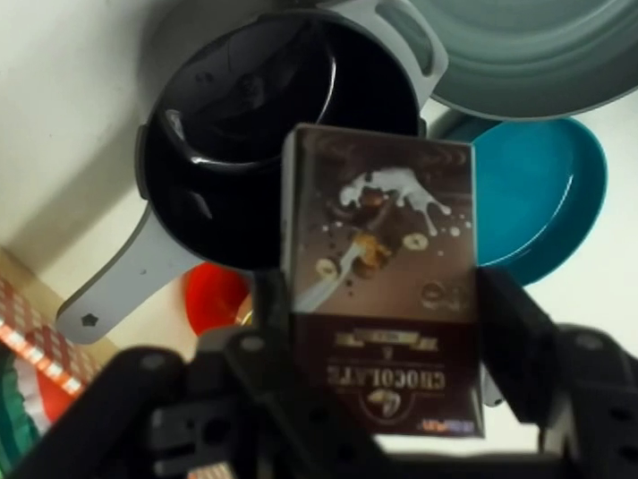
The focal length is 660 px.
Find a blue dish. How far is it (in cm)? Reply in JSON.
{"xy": [540, 158], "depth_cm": 39.3}
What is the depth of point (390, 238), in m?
0.15
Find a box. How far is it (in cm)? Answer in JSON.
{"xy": [377, 187], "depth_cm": 15.5}
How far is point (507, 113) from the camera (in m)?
0.33
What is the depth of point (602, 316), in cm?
47.5
